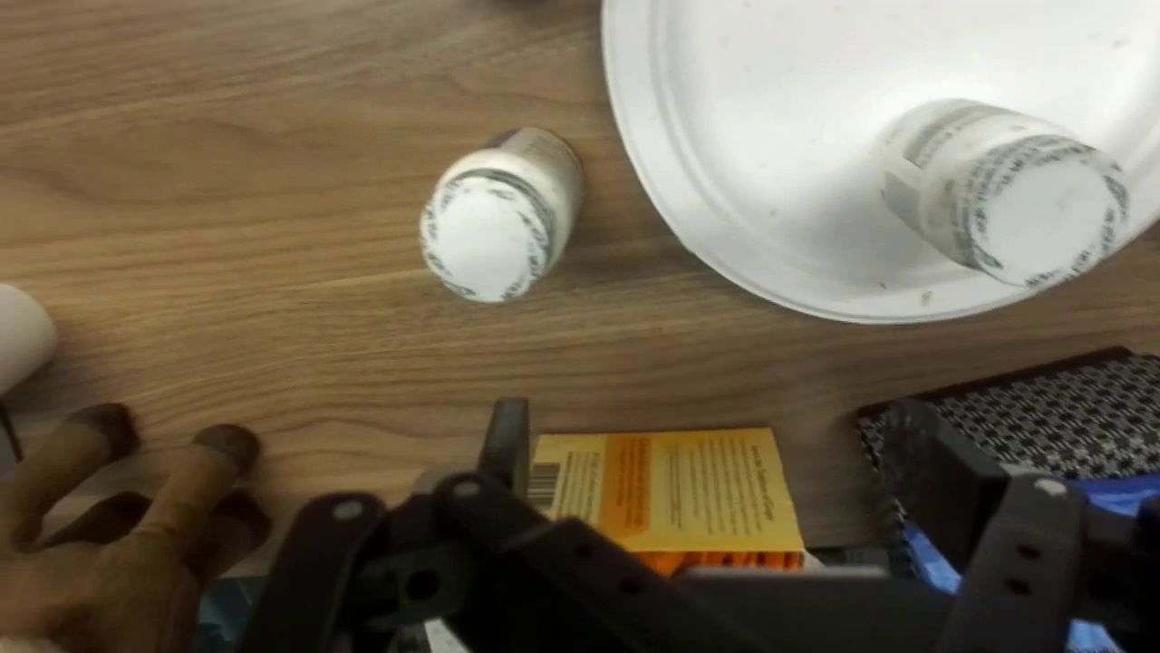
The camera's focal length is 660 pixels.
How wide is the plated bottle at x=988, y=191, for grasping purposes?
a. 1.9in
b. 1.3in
a
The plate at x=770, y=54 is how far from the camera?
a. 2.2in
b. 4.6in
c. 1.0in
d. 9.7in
d
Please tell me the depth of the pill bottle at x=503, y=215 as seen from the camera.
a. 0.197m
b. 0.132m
a
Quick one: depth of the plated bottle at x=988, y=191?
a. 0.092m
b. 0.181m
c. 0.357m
b
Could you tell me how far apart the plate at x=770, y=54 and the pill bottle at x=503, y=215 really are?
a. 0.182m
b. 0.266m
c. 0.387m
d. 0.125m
d
